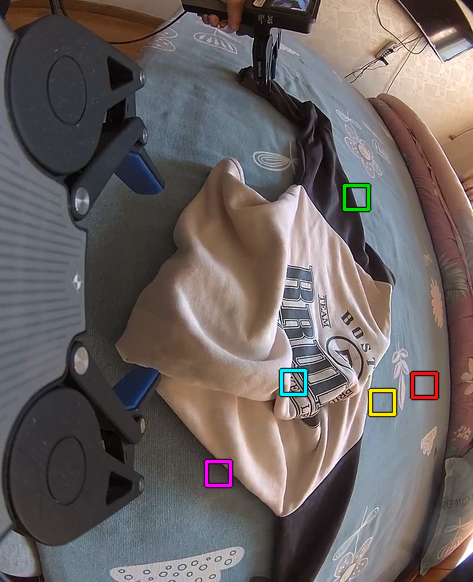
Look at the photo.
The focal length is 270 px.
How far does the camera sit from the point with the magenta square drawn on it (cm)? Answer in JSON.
{"result_cm": 19.1}
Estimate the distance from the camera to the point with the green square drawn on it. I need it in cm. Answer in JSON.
{"result_cm": 45.6}
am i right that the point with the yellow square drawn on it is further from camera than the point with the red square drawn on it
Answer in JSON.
{"result": false}
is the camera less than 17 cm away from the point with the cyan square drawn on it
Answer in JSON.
{"result": false}
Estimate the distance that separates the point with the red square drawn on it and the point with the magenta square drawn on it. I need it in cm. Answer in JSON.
{"result_cm": 51.9}
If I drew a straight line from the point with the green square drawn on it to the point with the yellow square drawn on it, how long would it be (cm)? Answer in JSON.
{"result_cm": 36.7}
